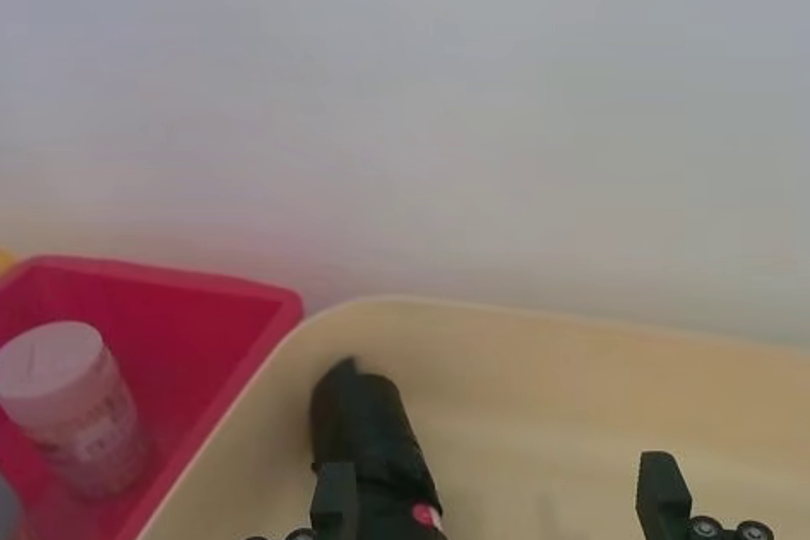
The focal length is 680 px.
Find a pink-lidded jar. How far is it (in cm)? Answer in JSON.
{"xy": [57, 381], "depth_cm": 28.5}
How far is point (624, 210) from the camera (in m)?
0.344
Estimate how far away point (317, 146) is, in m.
0.366
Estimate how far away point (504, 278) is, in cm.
39.0
